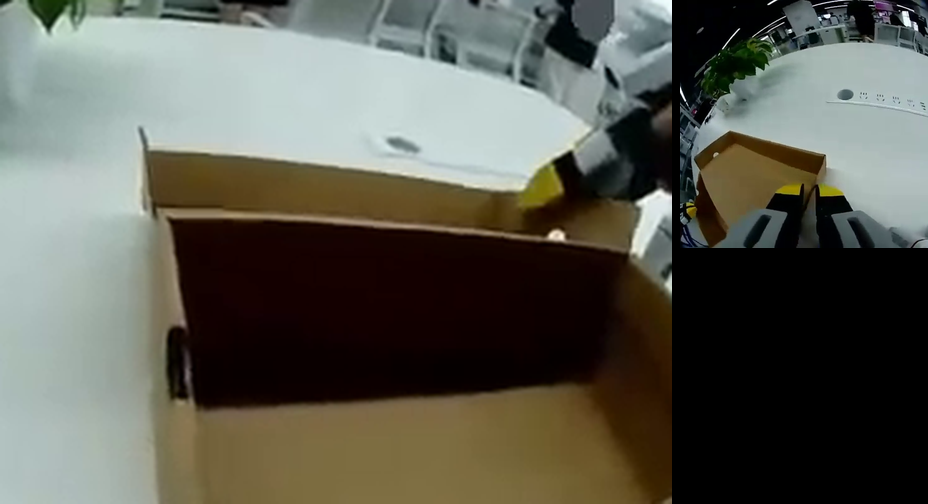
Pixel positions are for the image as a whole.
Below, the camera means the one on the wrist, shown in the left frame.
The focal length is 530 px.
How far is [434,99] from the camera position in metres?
0.848

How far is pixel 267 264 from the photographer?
217mm

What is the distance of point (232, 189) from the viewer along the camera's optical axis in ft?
1.177

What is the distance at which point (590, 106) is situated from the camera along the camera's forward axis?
3.848 metres

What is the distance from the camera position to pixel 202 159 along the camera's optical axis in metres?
0.344

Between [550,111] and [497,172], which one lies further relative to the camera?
[550,111]

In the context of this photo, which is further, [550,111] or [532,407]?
[550,111]

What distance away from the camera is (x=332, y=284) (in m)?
0.236

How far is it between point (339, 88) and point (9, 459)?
2.192 ft

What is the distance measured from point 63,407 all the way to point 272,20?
224.4 centimetres

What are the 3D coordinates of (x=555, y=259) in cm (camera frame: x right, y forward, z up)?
(12.7, 28.6, -0.2)

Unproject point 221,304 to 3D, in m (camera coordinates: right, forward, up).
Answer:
(-0.047, 0.216, -0.022)

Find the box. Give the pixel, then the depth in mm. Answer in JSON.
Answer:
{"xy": [434, 457], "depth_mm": 247}

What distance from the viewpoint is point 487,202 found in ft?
1.451

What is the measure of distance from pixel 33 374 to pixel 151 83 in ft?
1.543

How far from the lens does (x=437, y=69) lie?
1080 mm

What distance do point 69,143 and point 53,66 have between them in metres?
0.275

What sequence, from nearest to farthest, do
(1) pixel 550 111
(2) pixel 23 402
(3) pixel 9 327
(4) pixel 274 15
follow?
(2) pixel 23 402 → (3) pixel 9 327 → (1) pixel 550 111 → (4) pixel 274 15
